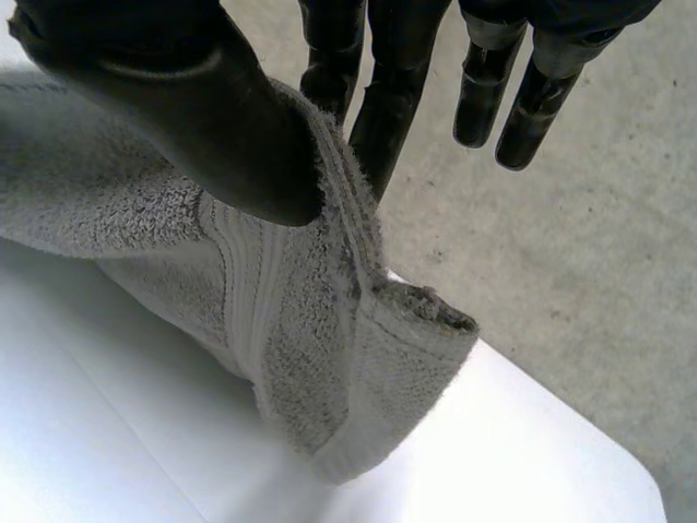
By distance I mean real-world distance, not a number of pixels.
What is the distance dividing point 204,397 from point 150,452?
61 mm

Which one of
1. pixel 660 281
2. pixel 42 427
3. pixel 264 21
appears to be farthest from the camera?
pixel 264 21

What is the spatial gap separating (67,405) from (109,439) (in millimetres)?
38

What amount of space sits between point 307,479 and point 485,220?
1.602ft

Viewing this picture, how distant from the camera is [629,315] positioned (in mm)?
612

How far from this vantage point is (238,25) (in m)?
0.864

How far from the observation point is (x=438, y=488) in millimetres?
413

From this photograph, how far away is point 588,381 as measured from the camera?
0.653 metres

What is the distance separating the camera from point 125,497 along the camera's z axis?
26.7 cm

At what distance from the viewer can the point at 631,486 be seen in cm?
56.6

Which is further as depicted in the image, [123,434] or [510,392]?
[510,392]

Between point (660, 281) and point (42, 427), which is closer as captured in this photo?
point (42, 427)

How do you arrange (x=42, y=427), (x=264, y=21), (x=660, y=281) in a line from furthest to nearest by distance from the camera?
1. (x=264, y=21)
2. (x=660, y=281)
3. (x=42, y=427)

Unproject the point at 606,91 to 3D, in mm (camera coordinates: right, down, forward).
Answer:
(353, -233, 583)

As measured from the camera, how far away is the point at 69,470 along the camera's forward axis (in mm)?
264

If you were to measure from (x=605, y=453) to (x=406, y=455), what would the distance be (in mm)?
359

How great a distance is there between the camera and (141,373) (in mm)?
336

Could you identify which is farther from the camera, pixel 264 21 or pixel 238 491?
pixel 264 21

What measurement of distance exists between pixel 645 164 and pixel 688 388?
0.313 metres

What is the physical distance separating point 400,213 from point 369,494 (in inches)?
19.18

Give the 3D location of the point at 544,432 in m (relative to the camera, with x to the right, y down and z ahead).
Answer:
(0.262, 0.229, 0.575)

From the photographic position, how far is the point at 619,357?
62.6cm

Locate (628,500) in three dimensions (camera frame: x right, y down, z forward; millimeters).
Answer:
(350, 299, 538)
